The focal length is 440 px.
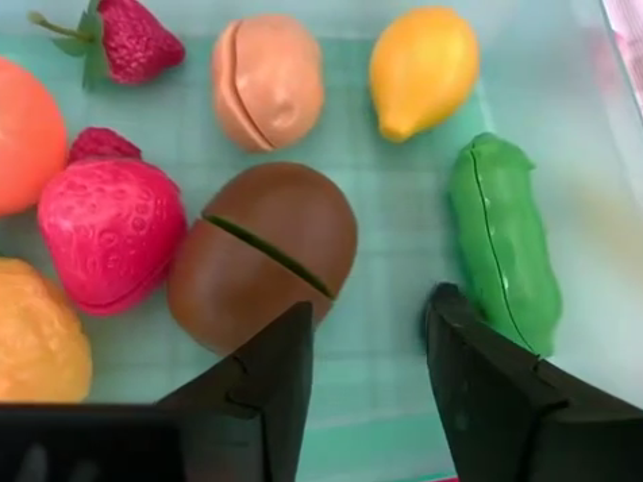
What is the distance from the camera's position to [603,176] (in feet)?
0.674

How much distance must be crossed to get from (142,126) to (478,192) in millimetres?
138

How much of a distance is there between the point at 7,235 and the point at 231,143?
0.089 metres

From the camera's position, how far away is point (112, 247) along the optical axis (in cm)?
12.7

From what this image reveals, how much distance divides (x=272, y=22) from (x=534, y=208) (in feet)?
0.397

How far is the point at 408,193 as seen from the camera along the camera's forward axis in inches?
7.42

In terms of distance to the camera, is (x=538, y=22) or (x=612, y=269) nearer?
(x=612, y=269)

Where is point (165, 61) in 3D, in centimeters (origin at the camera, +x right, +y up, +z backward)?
(-6.3, 7.3, -17.8)

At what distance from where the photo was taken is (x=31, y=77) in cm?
14.3

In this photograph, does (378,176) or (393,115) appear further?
(378,176)

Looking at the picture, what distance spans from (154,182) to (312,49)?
0.081 m

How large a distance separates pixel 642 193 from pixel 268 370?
21.6 cm

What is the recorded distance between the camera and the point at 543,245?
162mm

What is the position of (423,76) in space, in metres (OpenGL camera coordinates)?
(0.039, 0.062, -0.164)

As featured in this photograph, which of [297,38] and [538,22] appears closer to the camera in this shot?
[297,38]

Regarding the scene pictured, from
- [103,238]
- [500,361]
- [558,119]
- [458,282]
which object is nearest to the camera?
[500,361]

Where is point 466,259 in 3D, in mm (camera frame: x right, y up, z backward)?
(57, -7, -171)

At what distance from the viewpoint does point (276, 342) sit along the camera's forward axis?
0.266ft

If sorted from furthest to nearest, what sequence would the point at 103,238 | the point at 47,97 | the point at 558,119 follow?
1. the point at 558,119
2. the point at 47,97
3. the point at 103,238

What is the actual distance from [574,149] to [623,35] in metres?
0.082

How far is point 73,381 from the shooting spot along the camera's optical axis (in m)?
0.124

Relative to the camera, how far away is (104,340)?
15.5 centimetres

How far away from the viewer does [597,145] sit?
0.211 metres
